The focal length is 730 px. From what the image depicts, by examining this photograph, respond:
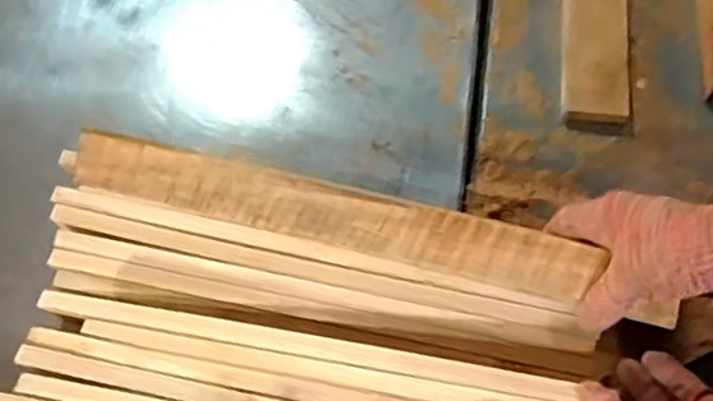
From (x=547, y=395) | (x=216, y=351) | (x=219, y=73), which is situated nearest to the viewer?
(x=547, y=395)

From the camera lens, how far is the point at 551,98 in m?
0.79

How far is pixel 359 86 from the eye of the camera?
79.0 centimetres

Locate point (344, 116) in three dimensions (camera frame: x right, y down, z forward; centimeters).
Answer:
(-1.3, -8.8, 77.1)

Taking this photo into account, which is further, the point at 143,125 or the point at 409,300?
the point at 143,125

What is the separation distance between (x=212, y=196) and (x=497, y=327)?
26.7 cm

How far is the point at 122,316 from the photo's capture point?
2.140ft

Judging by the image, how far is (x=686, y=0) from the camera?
83.3 centimetres

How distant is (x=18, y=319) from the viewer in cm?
70.8

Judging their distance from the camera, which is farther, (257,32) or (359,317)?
(257,32)

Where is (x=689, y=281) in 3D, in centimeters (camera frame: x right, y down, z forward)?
(22.6, 5.5, 49.8)

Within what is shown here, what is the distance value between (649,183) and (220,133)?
0.45 meters

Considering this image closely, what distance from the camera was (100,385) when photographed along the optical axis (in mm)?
631

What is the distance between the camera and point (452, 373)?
58.2 cm

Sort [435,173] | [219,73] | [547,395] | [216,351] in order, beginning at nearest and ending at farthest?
[547,395] < [216,351] < [435,173] < [219,73]

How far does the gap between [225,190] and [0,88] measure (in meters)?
0.37

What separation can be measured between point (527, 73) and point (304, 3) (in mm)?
261

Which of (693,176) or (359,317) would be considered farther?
(693,176)

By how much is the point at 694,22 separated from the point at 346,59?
39.3 centimetres

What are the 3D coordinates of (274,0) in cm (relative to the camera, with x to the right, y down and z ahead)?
(-9.4, -22.7, 83.4)

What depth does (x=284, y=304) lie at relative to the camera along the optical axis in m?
0.65

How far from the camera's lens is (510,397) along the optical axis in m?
0.57

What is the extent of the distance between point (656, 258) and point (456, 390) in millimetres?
183
